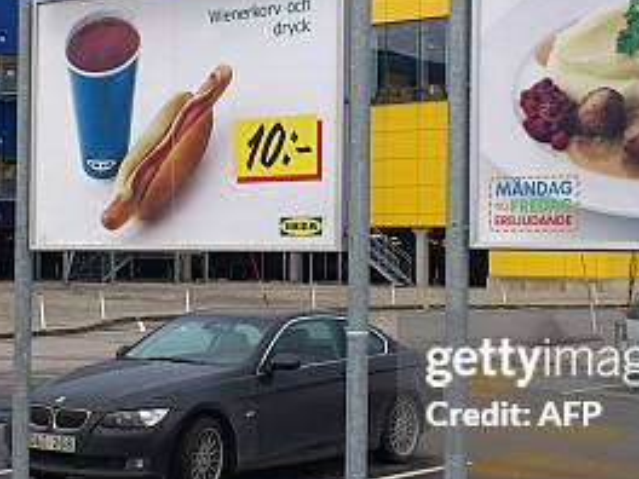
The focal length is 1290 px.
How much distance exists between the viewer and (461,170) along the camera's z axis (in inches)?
270

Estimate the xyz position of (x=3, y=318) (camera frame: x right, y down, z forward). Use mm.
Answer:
(-8623, 2149, 34999)

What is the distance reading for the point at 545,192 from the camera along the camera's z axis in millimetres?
6733

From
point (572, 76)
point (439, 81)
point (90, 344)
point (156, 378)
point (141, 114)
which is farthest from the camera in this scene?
point (439, 81)

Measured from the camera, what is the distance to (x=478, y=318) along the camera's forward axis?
1436 inches

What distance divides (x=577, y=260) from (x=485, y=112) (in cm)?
4699

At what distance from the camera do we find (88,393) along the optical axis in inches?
393

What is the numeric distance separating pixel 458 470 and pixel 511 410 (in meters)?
9.86

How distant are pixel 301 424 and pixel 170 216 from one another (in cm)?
324

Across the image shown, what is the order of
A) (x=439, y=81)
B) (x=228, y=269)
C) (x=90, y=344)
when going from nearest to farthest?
1. (x=90, y=344)
2. (x=439, y=81)
3. (x=228, y=269)

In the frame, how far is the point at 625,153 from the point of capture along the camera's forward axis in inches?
256

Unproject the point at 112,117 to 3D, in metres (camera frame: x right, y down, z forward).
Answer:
(-1.40, -0.82, 8.65)

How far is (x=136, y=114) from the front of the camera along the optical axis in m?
8.49

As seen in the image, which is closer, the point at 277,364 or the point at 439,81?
the point at 277,364

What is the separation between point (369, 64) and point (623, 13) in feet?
4.72

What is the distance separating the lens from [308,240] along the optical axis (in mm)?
7405

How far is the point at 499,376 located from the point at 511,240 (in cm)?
1478

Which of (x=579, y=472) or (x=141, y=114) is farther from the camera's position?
(x=579, y=472)

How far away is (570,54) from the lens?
664 centimetres

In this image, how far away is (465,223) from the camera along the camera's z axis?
686cm

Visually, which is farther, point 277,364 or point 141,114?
point 277,364

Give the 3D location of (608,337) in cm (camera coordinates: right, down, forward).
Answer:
(671, 227, 3041)

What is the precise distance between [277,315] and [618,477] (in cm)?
329
